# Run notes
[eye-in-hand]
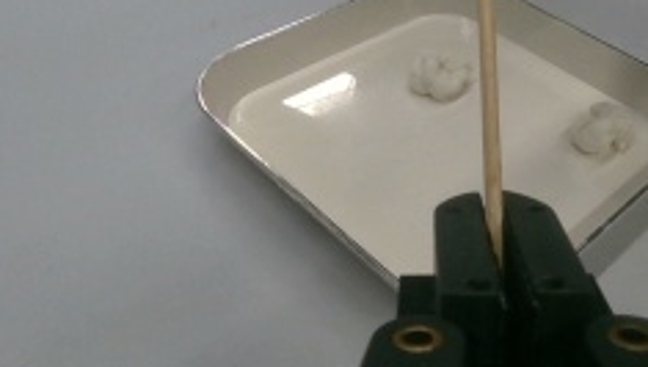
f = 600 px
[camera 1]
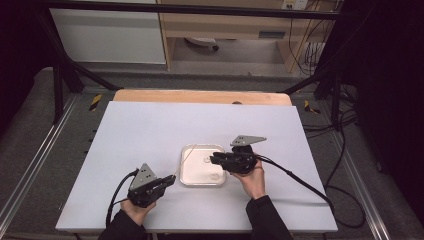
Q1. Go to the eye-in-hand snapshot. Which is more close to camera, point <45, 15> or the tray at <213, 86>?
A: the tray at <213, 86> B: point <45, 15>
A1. A

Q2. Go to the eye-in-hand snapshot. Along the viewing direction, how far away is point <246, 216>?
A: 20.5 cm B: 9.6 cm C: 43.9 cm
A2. A

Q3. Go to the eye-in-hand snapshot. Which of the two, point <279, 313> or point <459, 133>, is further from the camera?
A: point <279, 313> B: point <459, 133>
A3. B

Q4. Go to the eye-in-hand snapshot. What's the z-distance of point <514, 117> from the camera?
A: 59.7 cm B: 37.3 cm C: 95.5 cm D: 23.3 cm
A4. D

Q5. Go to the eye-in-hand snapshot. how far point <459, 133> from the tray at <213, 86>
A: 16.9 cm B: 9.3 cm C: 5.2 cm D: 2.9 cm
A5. B

